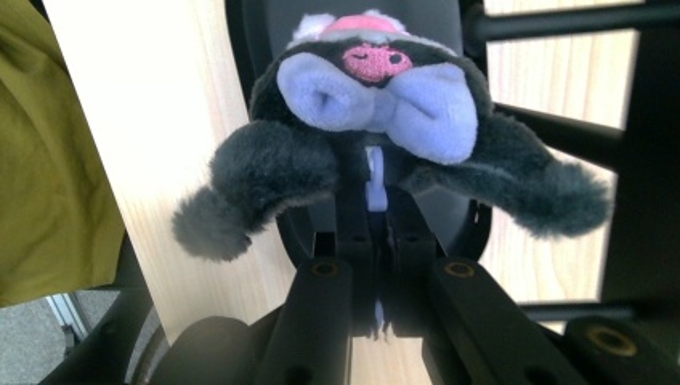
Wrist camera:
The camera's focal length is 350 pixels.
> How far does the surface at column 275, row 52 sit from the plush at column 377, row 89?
I'd say 0.185 metres.
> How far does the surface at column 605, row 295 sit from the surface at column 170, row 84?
I'd say 0.274 metres.
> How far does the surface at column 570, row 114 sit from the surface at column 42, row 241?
I'd say 0.490 metres.
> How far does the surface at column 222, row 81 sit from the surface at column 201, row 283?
I'd say 0.179 metres.
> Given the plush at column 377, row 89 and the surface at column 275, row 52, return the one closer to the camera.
the plush at column 377, row 89
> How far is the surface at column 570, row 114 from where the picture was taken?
0.246 metres or so.
